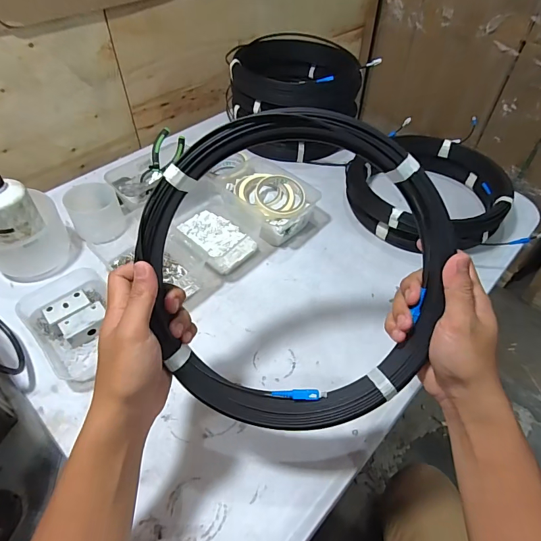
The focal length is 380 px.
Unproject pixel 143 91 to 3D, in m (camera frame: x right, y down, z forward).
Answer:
(-0.310, -0.435, 0.915)

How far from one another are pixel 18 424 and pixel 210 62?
93.4 cm

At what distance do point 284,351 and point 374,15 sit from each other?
1330 mm

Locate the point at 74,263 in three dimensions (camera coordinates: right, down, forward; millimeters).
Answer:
(-334, -12, 640)

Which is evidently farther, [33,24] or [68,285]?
[33,24]

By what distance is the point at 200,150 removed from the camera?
304 mm

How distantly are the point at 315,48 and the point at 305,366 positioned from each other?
735mm

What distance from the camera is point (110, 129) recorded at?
0.91 meters

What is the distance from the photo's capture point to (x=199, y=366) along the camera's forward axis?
0.36 m

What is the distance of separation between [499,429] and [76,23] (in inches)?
36.98

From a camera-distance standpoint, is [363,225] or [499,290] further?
[499,290]

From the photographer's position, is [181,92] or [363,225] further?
[181,92]

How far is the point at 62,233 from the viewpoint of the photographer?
0.63 metres

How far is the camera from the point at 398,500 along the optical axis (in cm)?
62.8

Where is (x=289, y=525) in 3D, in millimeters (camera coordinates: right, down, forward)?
(20, 268, 396)

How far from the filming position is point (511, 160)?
123.4cm

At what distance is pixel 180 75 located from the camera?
96.2 centimetres

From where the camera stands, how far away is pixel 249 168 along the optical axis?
75.1 cm

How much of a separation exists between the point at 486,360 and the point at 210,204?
1.787 ft

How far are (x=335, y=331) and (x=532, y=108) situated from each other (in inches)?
41.88

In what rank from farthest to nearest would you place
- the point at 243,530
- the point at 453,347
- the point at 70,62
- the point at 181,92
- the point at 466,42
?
the point at 466,42 → the point at 181,92 → the point at 70,62 → the point at 243,530 → the point at 453,347

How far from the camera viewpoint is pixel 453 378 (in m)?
0.31

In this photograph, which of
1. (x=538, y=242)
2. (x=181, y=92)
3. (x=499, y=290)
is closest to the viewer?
(x=181, y=92)
